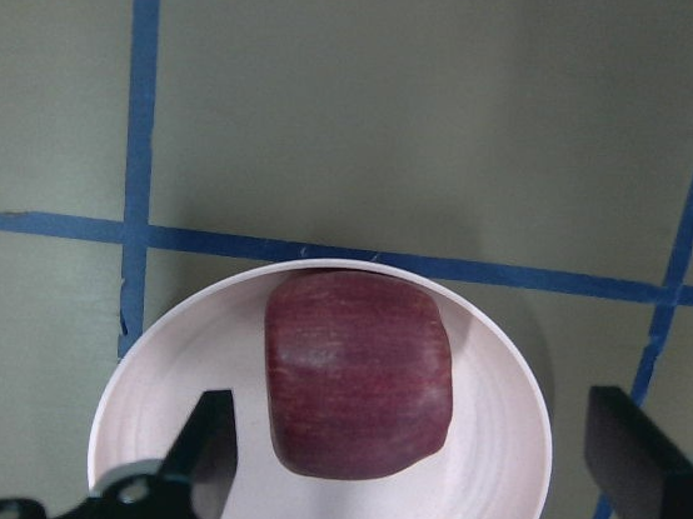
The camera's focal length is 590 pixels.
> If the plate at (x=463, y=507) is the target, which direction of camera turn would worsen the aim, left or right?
left
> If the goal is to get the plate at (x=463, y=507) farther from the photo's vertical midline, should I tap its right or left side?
left
